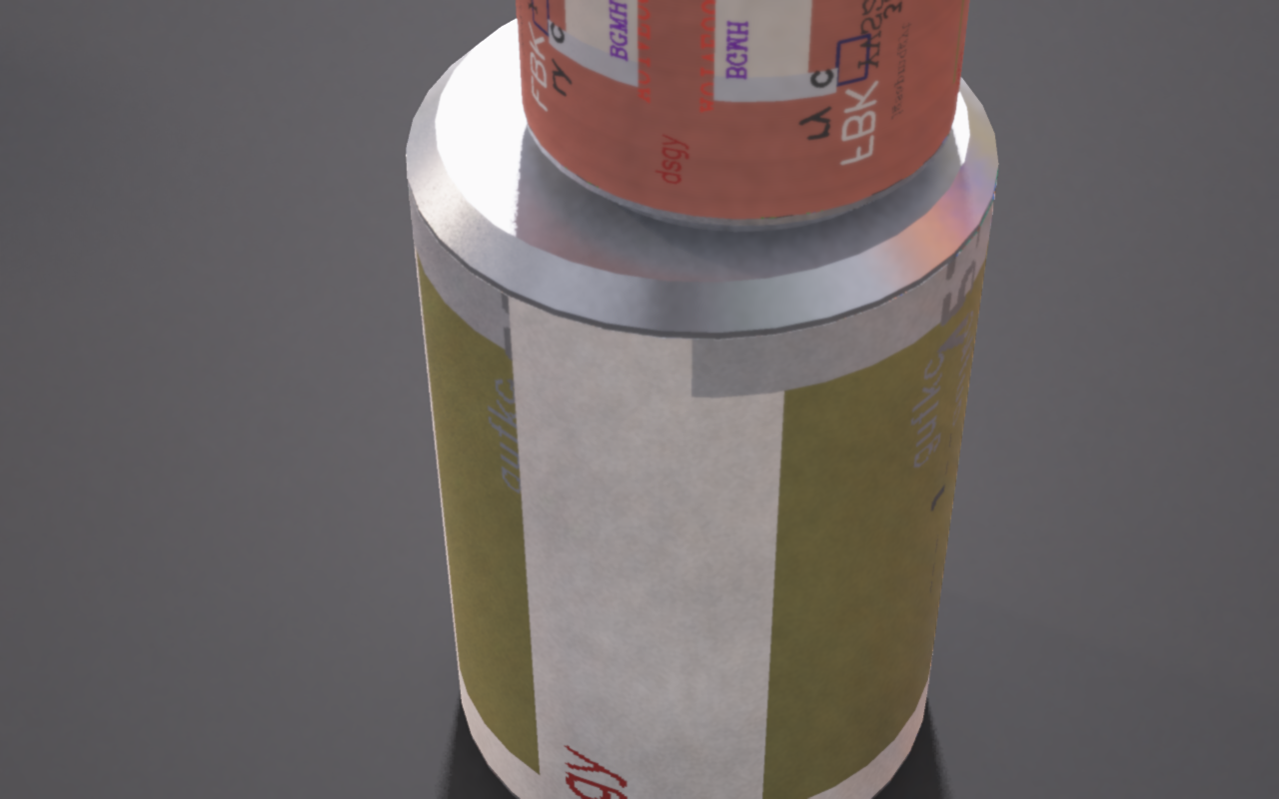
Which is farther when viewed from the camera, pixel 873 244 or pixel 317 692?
pixel 317 692

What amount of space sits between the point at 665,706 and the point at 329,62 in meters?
0.23

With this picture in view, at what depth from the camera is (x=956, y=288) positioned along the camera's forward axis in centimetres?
24.6

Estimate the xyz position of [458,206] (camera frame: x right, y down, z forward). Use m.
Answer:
(-0.021, -0.023, 0.242)

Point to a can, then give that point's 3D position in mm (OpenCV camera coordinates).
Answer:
(689, 461), at (6, 7, 243)

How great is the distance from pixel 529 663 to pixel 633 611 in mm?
25

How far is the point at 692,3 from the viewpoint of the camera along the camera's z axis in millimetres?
212

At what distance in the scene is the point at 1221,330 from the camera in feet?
1.28

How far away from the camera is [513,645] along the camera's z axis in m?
0.28

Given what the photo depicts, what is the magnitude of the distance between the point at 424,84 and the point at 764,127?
245 millimetres

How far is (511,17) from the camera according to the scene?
47.6 centimetres

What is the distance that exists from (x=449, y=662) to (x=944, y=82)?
143 mm

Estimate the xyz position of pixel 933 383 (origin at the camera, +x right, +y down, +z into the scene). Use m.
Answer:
(0.036, -0.002, 0.253)

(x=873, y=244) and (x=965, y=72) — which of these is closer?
(x=873, y=244)

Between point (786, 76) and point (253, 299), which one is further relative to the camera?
point (253, 299)

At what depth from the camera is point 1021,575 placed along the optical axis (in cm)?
34.5

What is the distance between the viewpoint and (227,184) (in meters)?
0.43

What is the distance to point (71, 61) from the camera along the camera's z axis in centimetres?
46.4
